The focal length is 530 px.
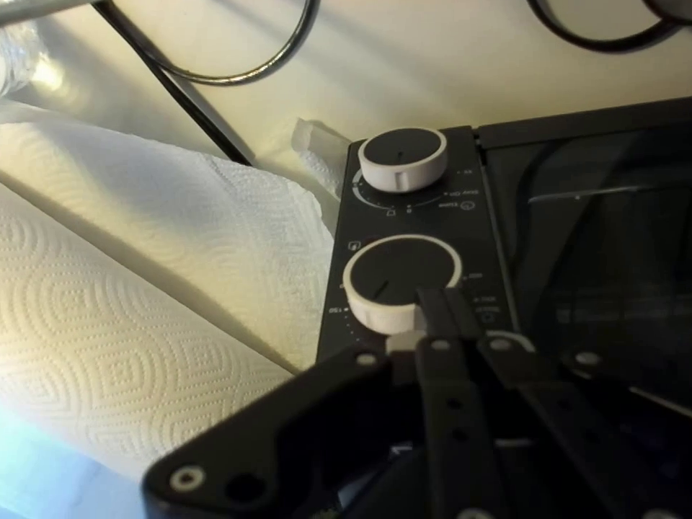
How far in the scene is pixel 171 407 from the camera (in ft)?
1.078

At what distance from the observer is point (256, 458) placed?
90 mm

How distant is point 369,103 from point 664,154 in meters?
0.152

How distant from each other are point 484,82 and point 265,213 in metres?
0.149

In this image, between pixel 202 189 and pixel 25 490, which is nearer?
pixel 202 189

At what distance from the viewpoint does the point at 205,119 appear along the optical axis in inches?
12.33

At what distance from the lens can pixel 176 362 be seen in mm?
334

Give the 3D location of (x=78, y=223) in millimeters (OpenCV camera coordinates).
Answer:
(-180, -25, 357)

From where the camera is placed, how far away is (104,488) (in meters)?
0.400

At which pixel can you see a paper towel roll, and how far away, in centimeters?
(70, 310), 32.3 centimeters

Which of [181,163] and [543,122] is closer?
[543,122]

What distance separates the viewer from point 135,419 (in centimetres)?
32.5

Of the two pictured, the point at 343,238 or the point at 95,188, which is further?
the point at 95,188

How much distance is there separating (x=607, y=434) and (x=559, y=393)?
1.3 centimetres

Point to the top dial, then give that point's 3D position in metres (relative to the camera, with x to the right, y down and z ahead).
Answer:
[397,271], at (0.018, 0.004, 0.184)

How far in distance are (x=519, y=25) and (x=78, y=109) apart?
0.263m

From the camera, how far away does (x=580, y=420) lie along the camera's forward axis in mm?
92

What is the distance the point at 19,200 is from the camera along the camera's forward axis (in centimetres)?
34.9

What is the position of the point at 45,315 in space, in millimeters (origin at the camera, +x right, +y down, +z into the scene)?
(-181, 34, 318)
